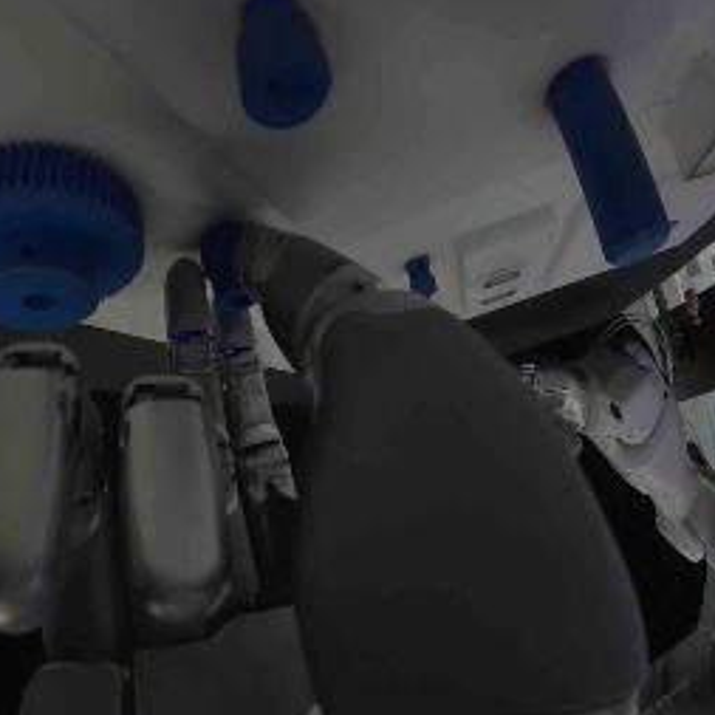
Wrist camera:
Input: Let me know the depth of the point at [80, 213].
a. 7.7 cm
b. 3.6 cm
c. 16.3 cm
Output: a. 7.7 cm
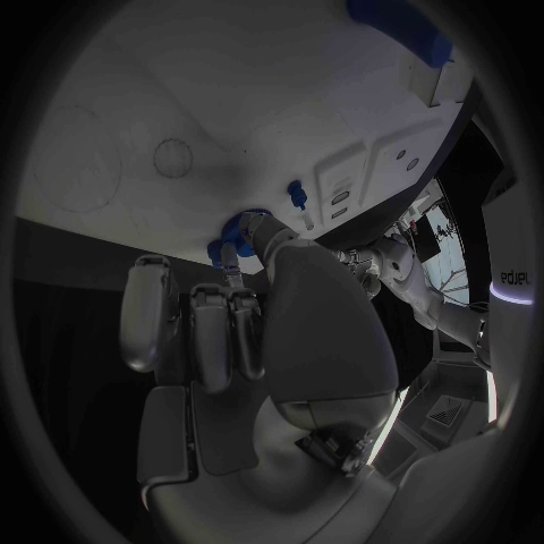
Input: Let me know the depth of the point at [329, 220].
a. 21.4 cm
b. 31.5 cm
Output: a. 21.4 cm
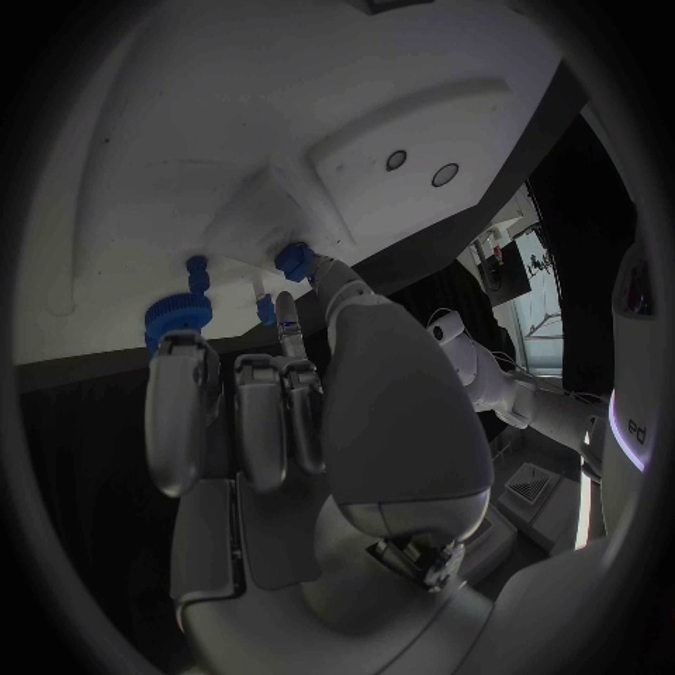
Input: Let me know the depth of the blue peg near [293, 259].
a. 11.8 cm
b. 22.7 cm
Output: a. 11.8 cm
